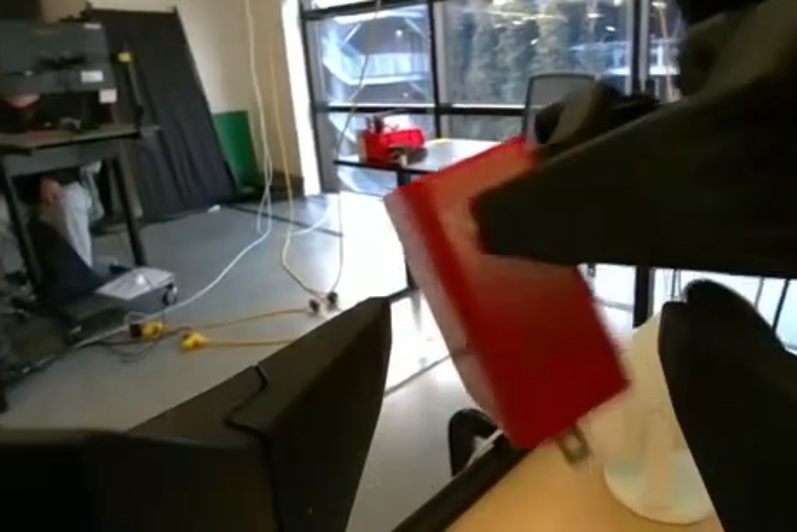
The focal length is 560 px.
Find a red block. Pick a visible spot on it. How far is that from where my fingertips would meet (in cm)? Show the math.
Where the fingertips would meet: at (523, 324), depth ≈ 11.0 cm
Red block: at (508, 298), depth ≈ 10.5 cm
Forward = object depth − fingertip depth = 10.5 − 11.0 = -0.5 cm
Right of the fingertips ≈ -0.3 cm
Down from the fingertips ≈ -0.5 cm
Distance = √(forward² + right² + down²) = √((-0.5)² + (-0.3)² + (-0.5)²) = 0.8 cm
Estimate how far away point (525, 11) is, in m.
3.65
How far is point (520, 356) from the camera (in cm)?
10.6
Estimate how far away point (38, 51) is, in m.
2.72
